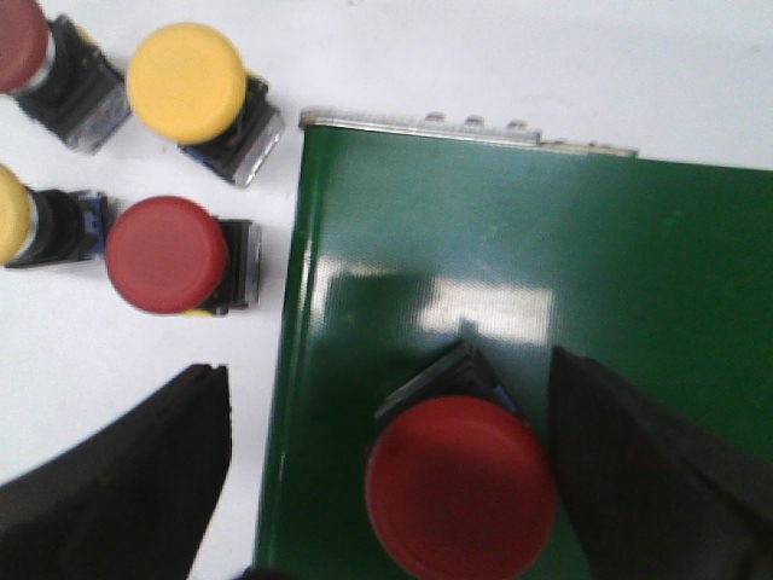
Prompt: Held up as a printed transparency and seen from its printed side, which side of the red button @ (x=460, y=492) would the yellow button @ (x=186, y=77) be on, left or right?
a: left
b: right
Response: a

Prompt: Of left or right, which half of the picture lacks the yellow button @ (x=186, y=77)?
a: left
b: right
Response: b

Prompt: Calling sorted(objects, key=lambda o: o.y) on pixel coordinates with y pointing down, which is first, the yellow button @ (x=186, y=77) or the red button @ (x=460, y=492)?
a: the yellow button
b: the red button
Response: a

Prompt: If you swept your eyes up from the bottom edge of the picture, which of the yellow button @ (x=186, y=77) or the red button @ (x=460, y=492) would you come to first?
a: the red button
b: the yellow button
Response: a

